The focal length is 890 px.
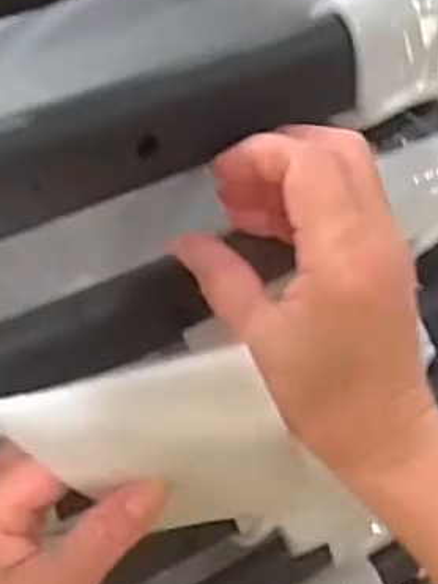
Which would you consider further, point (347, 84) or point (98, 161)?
point (347, 84)

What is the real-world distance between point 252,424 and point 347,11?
151mm

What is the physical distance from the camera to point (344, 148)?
11.85 inches

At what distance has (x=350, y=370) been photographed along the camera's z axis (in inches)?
11.21

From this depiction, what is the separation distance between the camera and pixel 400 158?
1.292 ft

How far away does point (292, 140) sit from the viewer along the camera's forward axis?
29.2cm

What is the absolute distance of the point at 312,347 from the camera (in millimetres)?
284

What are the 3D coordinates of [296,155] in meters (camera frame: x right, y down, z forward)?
(0.025, -0.044, 0.287)

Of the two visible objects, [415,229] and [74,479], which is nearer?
[74,479]

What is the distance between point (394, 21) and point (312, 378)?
5.21 inches

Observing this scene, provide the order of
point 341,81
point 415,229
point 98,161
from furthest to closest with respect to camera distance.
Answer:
1. point 415,229
2. point 341,81
3. point 98,161

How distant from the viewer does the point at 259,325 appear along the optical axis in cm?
29.6

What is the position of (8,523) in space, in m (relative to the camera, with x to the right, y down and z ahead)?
(-0.071, 0.079, 0.305)

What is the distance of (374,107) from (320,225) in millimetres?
70

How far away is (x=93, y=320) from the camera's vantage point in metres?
0.35

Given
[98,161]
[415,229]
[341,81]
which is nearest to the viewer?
[98,161]

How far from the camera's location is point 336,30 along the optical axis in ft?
1.04

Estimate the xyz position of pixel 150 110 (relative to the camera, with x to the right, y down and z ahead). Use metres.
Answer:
(-0.022, -0.059, 0.292)

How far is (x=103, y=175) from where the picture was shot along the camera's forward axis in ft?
0.96

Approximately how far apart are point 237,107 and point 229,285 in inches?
2.46

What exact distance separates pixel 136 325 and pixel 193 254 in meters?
0.04

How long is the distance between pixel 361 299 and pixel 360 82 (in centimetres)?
9.3
